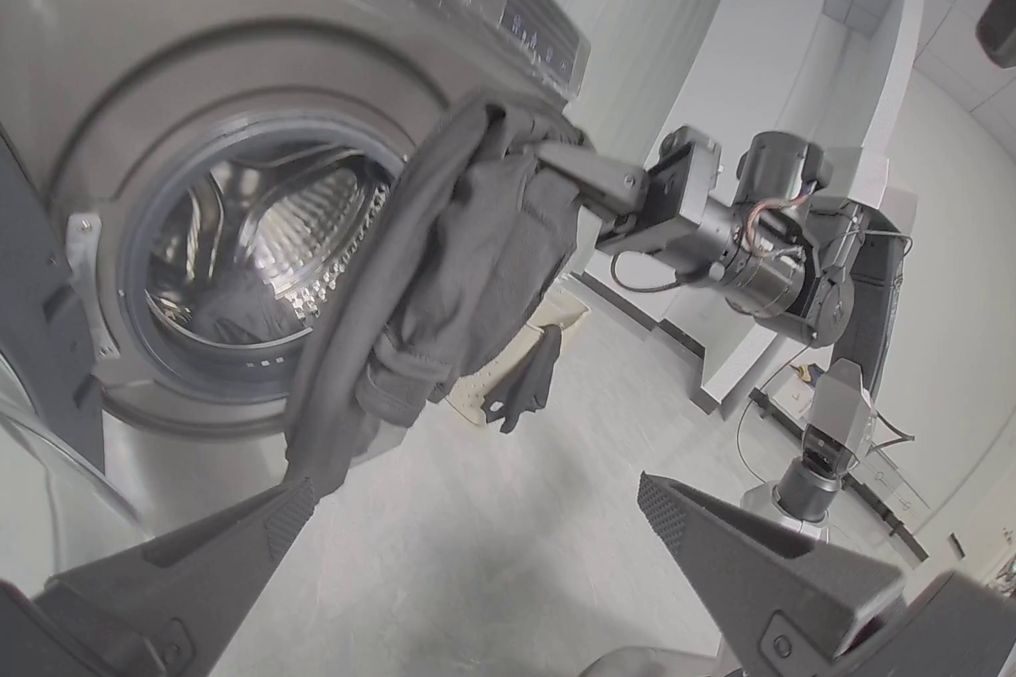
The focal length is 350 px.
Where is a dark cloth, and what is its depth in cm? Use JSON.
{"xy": [466, 247], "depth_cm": 17.2}
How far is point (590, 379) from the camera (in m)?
1.374
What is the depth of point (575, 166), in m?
0.184
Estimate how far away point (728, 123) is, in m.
1.779
